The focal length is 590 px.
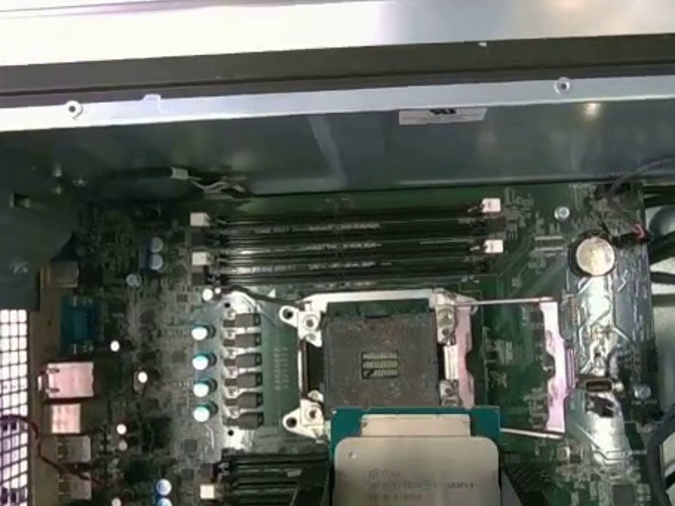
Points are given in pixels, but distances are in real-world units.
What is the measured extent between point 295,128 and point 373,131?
28mm

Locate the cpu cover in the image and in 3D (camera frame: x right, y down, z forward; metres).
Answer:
(562, 368), at (0.114, 0.058, 0.288)

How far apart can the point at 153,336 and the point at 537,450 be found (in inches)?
8.23

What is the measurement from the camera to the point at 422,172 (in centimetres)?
28.5

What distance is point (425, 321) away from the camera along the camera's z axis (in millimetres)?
300

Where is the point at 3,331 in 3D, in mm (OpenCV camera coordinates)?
(-147, 35, 269)

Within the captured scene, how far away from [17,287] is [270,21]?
0.199 metres

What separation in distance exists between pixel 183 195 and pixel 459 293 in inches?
6.02

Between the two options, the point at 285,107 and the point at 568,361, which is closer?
the point at 285,107

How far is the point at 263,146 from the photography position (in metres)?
0.245

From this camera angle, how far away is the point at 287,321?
31.0 centimetres

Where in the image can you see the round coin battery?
(592, 254)

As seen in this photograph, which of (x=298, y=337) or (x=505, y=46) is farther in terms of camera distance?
(x=298, y=337)

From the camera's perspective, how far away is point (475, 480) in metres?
0.148

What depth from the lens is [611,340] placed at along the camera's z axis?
295mm

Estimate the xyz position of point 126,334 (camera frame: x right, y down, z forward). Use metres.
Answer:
(-0.111, 0.043, 0.318)

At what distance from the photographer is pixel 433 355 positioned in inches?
11.72

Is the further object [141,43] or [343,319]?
[141,43]

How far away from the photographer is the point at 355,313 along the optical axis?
0.306 meters
